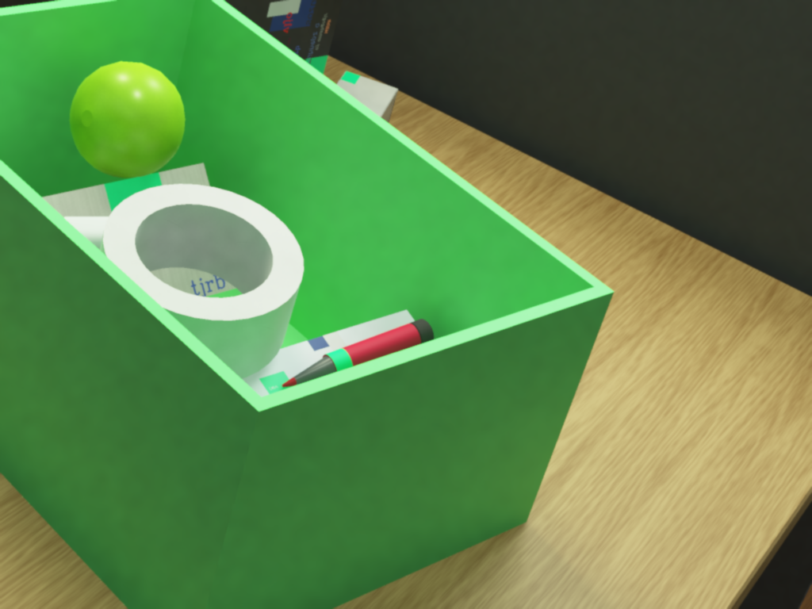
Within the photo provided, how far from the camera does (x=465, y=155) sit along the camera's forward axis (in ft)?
4.937

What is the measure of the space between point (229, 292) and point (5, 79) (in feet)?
0.675

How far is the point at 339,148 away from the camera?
3.810ft

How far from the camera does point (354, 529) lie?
3.237 feet

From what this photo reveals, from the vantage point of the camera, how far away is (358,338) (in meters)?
1.087

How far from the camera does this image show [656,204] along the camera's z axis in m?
1.512

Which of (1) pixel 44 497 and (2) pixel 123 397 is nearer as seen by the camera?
(2) pixel 123 397

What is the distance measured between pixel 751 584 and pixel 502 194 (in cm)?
42.3

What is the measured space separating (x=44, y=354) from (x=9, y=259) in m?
0.054

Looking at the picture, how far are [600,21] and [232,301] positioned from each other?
23.19 inches

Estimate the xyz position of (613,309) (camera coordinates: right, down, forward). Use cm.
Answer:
(15.1, 0.4, 136.3)

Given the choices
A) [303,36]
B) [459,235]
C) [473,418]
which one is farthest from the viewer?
[303,36]

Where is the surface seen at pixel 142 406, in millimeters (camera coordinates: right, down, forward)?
(-131, 51, 929)

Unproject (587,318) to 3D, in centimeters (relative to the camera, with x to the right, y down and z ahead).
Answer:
(10.0, 0.8, 103.4)

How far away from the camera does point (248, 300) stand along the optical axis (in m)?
0.993

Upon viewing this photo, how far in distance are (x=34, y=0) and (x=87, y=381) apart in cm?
59.8

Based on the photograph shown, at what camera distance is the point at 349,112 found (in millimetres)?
1148

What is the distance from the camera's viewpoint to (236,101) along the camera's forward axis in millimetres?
1222

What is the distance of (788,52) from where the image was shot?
55.53 inches

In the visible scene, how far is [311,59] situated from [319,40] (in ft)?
0.056

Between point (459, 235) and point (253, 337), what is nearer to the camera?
point (253, 337)

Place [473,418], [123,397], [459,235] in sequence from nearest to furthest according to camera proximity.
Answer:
[123,397] → [473,418] → [459,235]
